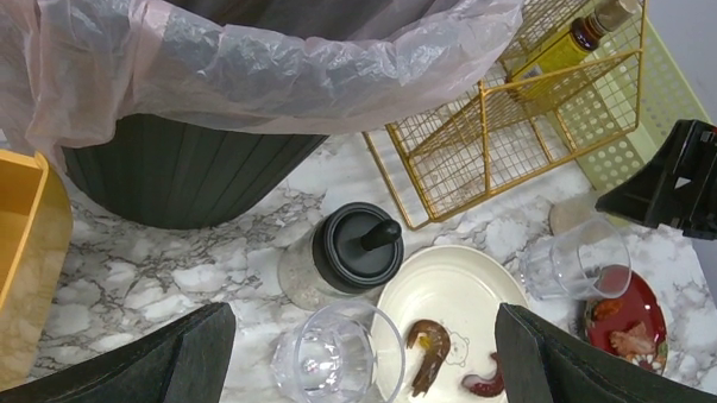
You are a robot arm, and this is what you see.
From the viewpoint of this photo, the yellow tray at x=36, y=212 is 18 cm away.
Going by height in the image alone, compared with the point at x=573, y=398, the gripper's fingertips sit higher.
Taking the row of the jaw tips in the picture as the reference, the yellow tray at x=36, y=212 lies above it.
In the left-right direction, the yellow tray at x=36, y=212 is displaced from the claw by 13 cm to the left.
